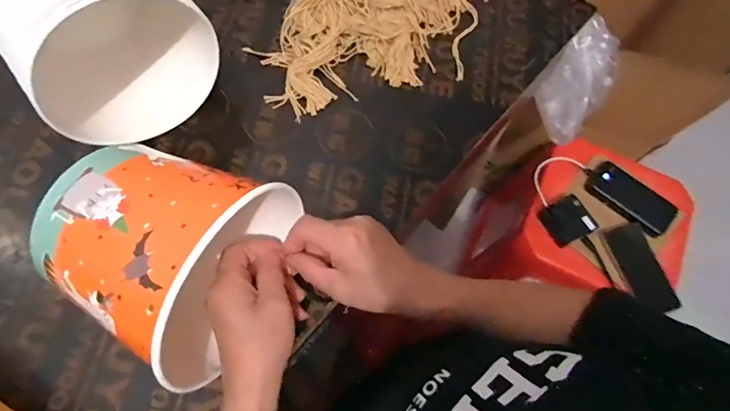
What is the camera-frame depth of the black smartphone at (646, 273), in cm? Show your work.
Opposite edges: (618, 226), (664, 312)
Real span parallel to the image plane: about 17.0 cm
Span in pixels = sqrt((664 - 618)^2 + (312 - 226)^2) = 98 px
Focal length: about 430 px
Distance from the camera = focal length * real span / span in pixels = 430 * 17.0 / 98 = 74.6 cm
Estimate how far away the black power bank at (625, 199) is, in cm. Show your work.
Opposite edges: (585, 170), (668, 228)
Real span parallel to the image plane: about 18.4 cm
Span in pixels = sqrt((668 - 585)^2 + (228 - 170)^2) = 101 px
Distance from the camera = focal length * real span / span in pixels = 430 * 18.4 / 101 = 78.3 cm
